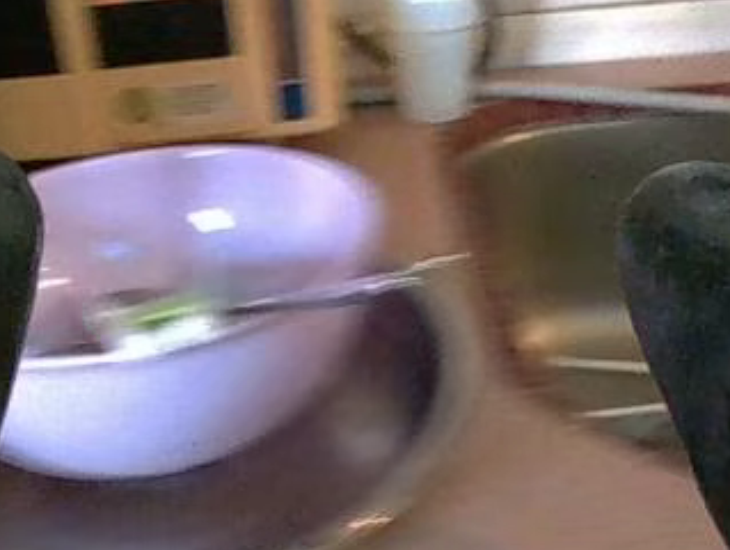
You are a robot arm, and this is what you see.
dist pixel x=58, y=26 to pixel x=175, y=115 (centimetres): 7
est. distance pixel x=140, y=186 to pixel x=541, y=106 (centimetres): 29
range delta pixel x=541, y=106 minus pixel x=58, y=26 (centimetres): 12
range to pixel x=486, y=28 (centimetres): 59
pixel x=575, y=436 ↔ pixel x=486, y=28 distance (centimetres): 37
